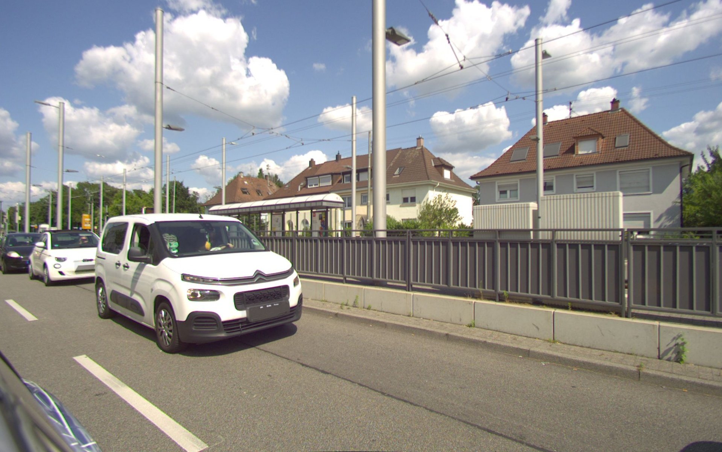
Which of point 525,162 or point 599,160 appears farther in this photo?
point 525,162

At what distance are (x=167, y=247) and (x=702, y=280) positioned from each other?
20.0 feet

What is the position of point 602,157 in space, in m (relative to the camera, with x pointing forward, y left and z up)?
(26.57, -17.54, 4.65)

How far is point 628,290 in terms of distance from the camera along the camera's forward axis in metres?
4.09

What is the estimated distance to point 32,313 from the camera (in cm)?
696

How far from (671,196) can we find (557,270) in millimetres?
26083

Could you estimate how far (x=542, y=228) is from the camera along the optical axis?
465 cm

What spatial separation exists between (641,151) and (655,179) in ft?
7.08

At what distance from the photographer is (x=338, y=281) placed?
7.27m

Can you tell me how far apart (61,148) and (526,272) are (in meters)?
27.0

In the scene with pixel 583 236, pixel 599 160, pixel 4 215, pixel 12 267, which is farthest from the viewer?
pixel 4 215

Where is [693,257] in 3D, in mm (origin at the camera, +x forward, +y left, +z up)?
(3781, -3409, -322)

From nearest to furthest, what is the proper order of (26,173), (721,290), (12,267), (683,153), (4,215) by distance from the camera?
(721,290) → (12,267) → (683,153) → (26,173) → (4,215)

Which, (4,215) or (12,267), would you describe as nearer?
(12,267)

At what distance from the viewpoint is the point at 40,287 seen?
10382 mm

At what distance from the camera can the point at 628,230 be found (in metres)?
4.12

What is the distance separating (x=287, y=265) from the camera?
5.33 meters

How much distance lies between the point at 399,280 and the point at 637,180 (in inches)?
1042

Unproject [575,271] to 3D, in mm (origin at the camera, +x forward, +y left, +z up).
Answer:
(4453, -2611, -541)

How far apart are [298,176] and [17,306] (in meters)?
46.1

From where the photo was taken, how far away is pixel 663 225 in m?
3.92

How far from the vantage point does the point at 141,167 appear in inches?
1020
